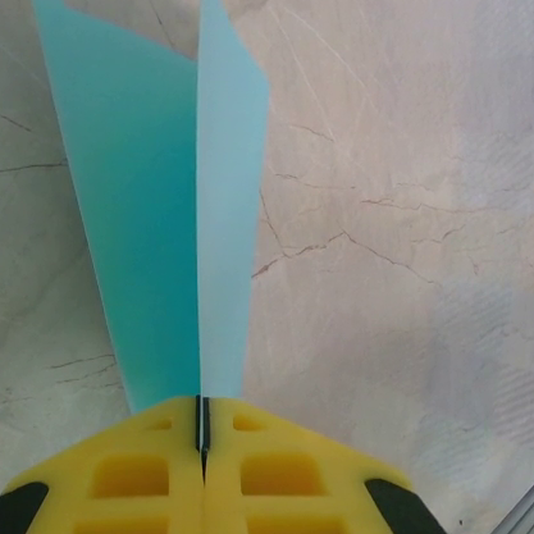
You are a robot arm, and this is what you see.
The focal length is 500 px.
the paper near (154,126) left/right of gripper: left
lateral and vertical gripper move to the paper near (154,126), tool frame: left 0.01 m, then up 0.04 m
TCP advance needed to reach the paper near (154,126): 0.05 m
